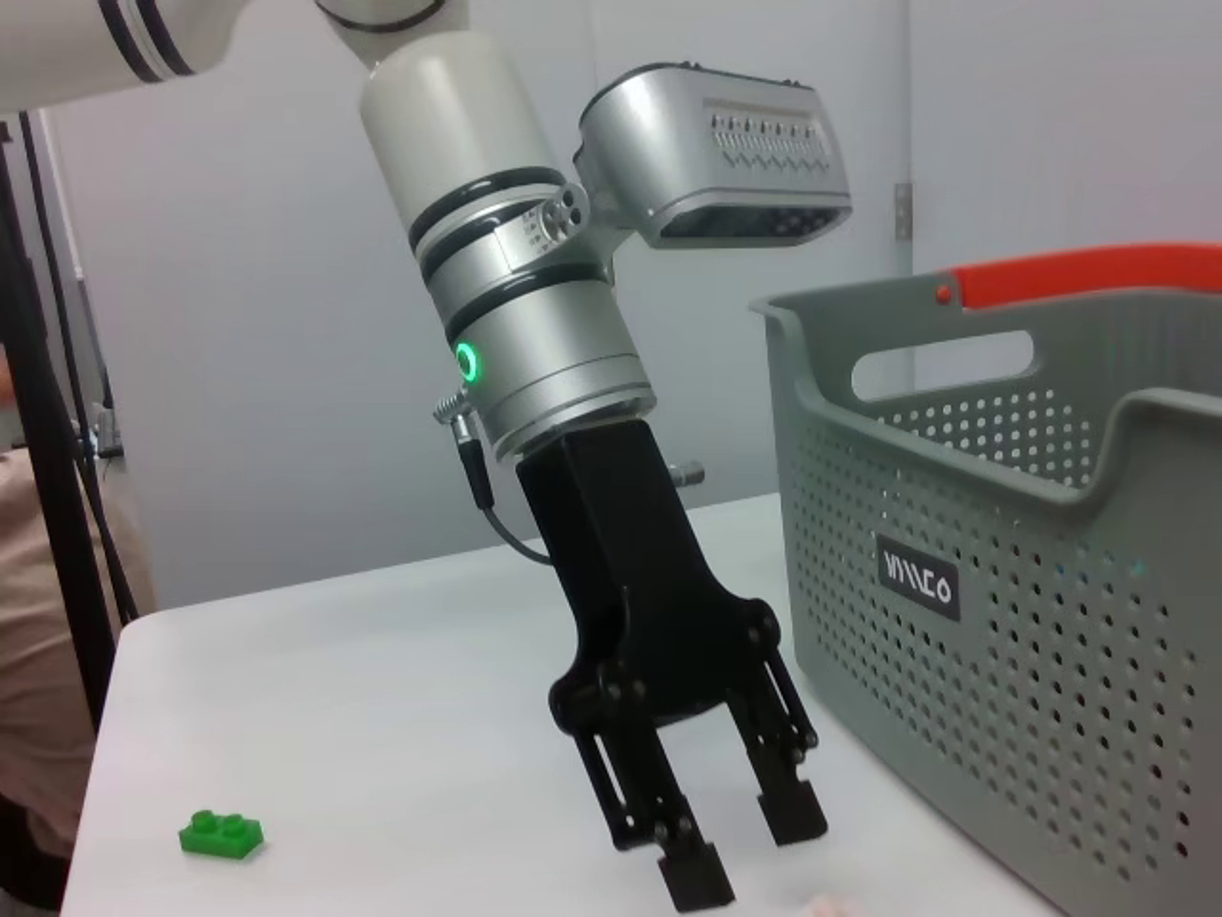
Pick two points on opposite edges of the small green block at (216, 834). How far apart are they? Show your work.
Physical span ≈ 3.5 cm
Edges: (182, 830), (262, 840)
Span in pixels = √((262 − 182)² + (840 − 830)²) = 81 px
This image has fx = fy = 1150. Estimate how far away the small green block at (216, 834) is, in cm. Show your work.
Depth = focal length × physical span ÷ span in pixels = 1150 × 3.5 ÷ 81 = 49.7 cm
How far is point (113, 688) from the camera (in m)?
0.68
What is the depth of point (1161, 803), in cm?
34.7
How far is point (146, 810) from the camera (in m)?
0.55
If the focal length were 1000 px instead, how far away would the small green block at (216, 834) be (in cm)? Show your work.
Depth = focal length × physical span ÷ span in pixels = 1000 × 3.5 ÷ 81 = 43.2 cm
